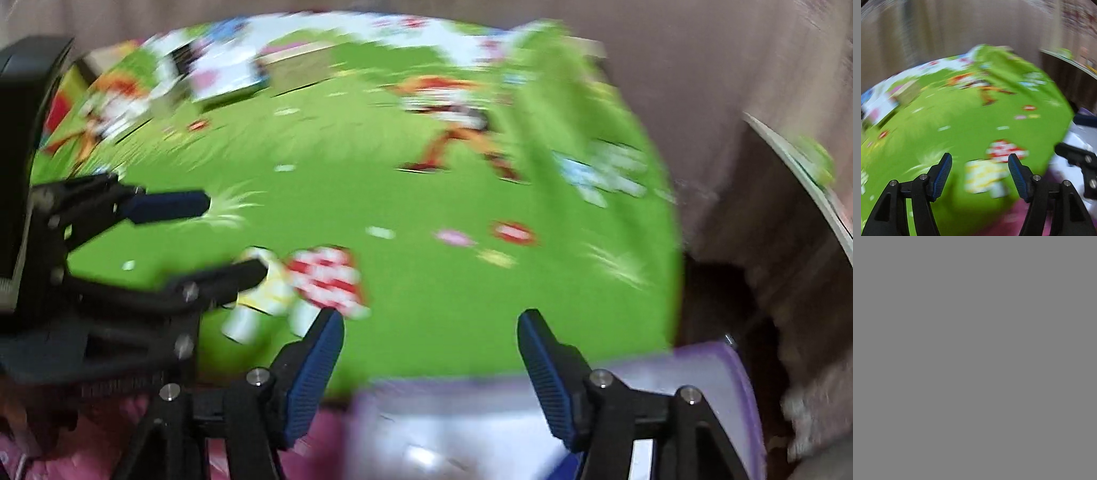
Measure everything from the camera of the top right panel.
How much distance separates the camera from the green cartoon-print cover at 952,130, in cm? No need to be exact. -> I'd estimate 22 centimeters.
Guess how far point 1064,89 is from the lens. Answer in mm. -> It's 1199 millimeters away.
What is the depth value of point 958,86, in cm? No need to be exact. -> About 37 centimeters from the camera.
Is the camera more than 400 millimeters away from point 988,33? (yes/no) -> yes
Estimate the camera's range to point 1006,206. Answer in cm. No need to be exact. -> It's about 12 centimeters away.
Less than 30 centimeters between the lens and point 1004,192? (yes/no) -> yes
